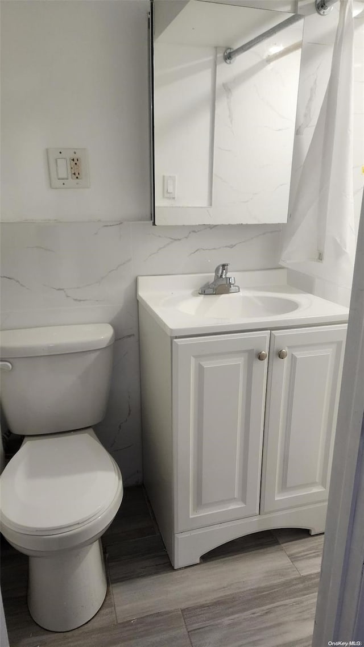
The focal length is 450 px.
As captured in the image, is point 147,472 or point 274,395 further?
point 147,472

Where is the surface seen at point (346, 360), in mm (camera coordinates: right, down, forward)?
(259, 59, 714)

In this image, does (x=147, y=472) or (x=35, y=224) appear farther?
(x=147, y=472)

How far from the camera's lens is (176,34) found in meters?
1.51

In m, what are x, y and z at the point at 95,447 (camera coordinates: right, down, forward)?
(-0.29, 0.42, 1.53)

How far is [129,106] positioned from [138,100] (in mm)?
38

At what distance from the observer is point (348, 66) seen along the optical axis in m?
1.42

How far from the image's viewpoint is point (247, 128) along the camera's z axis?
1.67m

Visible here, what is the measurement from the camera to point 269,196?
176 cm

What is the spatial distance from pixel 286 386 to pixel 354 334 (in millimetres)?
843

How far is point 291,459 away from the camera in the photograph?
1.59 m

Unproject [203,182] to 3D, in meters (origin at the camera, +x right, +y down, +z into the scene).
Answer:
(0.08, -0.52, 1.67)

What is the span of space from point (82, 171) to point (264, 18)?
2.67 feet

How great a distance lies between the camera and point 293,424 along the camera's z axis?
60.9 inches

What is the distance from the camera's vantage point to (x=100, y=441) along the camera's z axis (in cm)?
190

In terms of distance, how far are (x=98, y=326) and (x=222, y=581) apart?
98cm

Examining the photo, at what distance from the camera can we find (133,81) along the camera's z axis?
5.12ft

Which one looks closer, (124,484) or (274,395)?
(274,395)

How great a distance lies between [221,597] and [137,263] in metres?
1.18

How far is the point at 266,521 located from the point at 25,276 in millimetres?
1232

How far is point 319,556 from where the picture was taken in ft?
5.33
